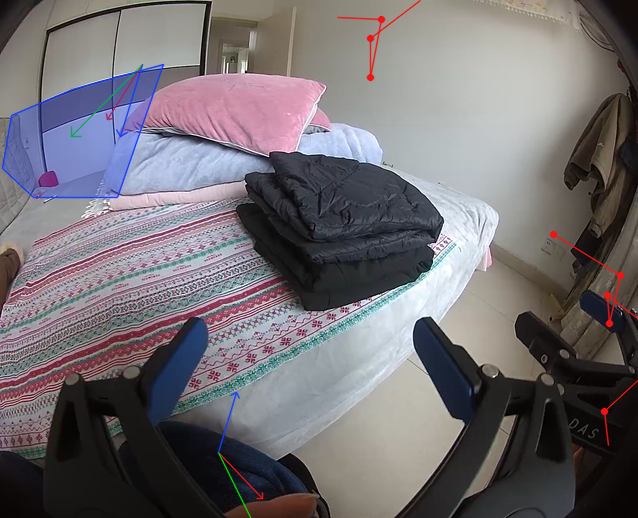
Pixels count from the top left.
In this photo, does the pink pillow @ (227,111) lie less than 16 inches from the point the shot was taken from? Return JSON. {"result": false}
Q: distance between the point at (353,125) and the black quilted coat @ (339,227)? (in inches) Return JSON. {"result_in": 74.9}
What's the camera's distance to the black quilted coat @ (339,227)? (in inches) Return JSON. {"result_in": 15.9}
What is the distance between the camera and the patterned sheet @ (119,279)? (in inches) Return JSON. {"result_in": 15.9}
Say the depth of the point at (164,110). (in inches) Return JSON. {"result_in": 22.9}
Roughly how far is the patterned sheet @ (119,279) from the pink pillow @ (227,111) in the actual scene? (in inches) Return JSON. {"result_in": 22.2}
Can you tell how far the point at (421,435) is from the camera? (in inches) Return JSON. {"result_in": 21.2}
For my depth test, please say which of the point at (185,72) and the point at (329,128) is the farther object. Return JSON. {"result": "point at (185,72)"}
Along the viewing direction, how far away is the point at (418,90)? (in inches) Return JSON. {"result_in": 55.2}
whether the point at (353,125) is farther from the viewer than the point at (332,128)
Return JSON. {"result": true}
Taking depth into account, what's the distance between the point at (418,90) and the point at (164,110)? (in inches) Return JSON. {"result_in": 66.3}
